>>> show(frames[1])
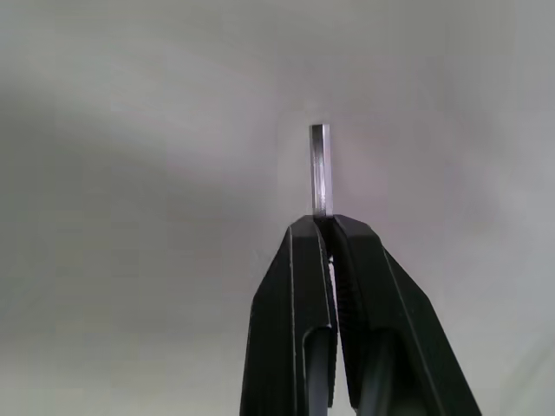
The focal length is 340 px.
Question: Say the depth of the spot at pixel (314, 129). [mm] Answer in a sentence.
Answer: Relative to the camera, the spot at pixel (314, 129) sits at a depth of 102 millimetres.

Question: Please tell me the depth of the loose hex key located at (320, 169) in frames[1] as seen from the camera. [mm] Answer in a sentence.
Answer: The loose hex key located at (320, 169) in frames[1] sits 106 millimetres from the camera.

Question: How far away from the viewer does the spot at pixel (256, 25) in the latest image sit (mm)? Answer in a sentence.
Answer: The distance from the camera to the spot at pixel (256, 25) in the latest image comes out to 90 millimetres.

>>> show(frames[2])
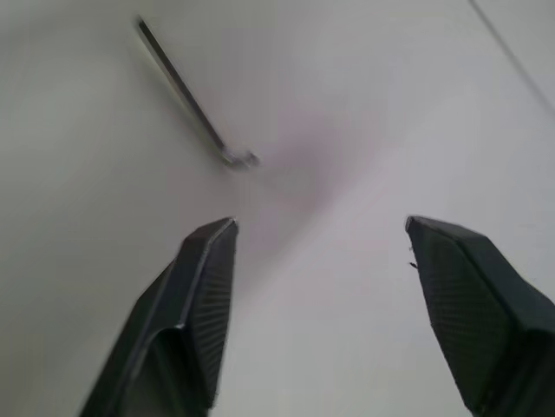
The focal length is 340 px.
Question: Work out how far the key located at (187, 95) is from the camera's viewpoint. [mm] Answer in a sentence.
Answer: The z-distance from the camera to the key located at (187, 95) is 132 millimetres.

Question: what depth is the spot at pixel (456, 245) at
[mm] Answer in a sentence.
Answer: The spot at pixel (456, 245) is at a depth of 73 millimetres.

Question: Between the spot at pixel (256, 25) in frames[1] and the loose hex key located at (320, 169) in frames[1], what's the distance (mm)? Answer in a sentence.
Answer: The spot at pixel (256, 25) in frames[1] and the loose hex key located at (320, 169) in frames[1] sit about 44 millimetres from each other.

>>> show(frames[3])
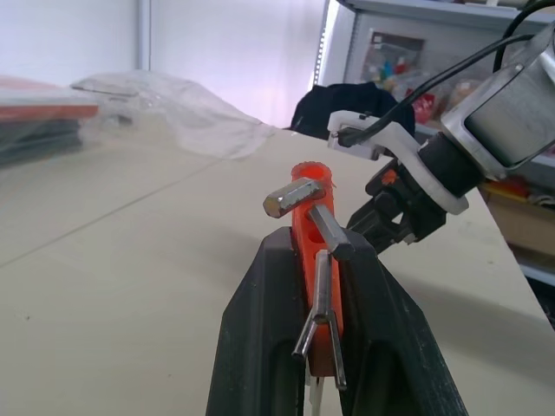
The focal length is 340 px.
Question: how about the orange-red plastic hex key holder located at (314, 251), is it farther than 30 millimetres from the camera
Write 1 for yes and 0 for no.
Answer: 1

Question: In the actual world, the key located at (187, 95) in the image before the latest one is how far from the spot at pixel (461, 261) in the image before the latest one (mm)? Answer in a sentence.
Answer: The actual distance between the key located at (187, 95) in the image before the latest one and the spot at pixel (461, 261) in the image before the latest one is close to 110 millimetres.

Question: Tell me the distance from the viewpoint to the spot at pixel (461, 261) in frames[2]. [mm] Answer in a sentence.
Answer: From where the picture was taken, the spot at pixel (461, 261) in frames[2] is about 70 millimetres away.

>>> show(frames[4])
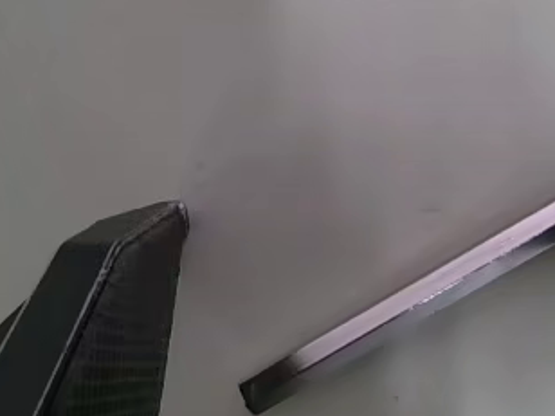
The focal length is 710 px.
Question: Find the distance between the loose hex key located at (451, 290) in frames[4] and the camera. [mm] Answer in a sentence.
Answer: The loose hex key located at (451, 290) in frames[4] lies at roughly 99 millimetres from the camera.

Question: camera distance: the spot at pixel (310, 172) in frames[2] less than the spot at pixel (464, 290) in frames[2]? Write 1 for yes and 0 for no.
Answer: 0

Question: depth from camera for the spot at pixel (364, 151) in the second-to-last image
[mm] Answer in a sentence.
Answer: From the lens, the spot at pixel (364, 151) in the second-to-last image is about 246 millimetres away.

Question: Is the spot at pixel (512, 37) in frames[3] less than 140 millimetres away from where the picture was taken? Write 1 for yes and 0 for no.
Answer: 0

